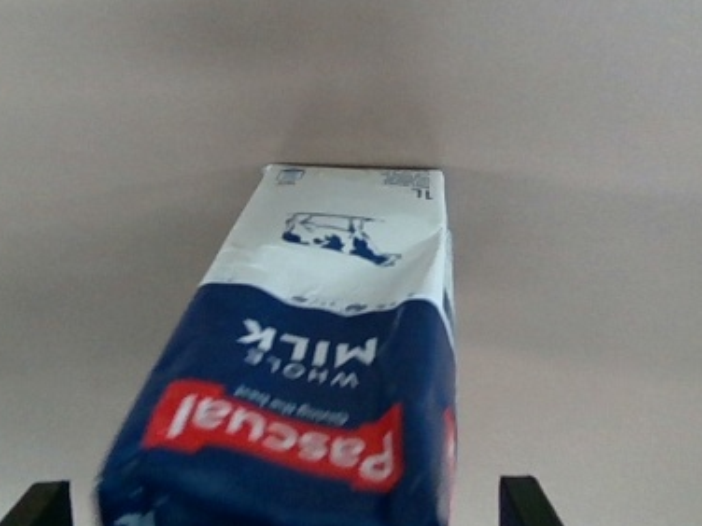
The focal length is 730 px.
Out of the spot at pixel x=462, y=441 and the spot at pixel x=195, y=155, closest to the camera is the spot at pixel x=195, y=155.
Relative to the camera, the spot at pixel x=624, y=327 sits at a depth of 32 centimeters.
Of the spot at pixel x=630, y=116 and the spot at pixel x=43, y=385, nearest the camera position is the spot at pixel x=630, y=116.
The camera is separated from the spot at pixel x=480, y=497 by 37 centimeters.
